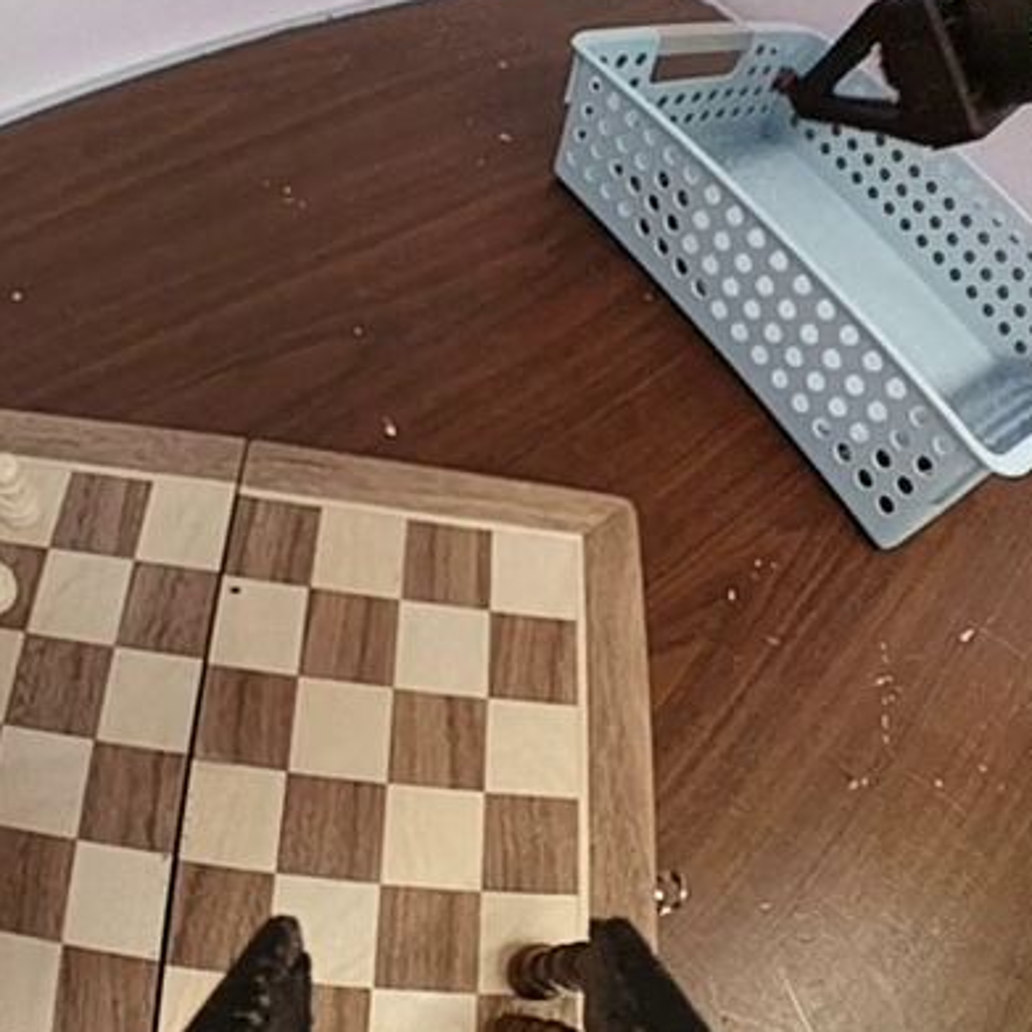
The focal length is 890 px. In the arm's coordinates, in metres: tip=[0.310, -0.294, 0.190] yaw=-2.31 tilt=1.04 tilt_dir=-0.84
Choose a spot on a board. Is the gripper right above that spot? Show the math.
Board: at (331, 690)
Going straight down, the gripper lands at: (355, 1003)
Offset right in the picture: about -0.011 m
Offset up in the picture: about 0.094 m
Picture right, in the arm's axes = (cos(yaw), sin(yaw)) = (cos(-2.31), sin(-2.31)) = (-0.674, -0.739)
Picture up, in the arm's axes = (-sin(yaw), cos(yaw)) = (0.739, -0.674)
Move = offset right * picture right + offset up * picture up = -0.011 * (-0.674, -0.739) + 0.094 * (0.739, -0.674) = (0.077, -0.055) m
New position = tip + move = (0.310, -0.294) + (0.077, -0.055) = (0.387, -0.349) m
Distance to move = sqrt(0.077^2 + (-0.055)^2) = 0.095 m
Lined up (within 0.02 m)? 0.095 >= 0.02, so no
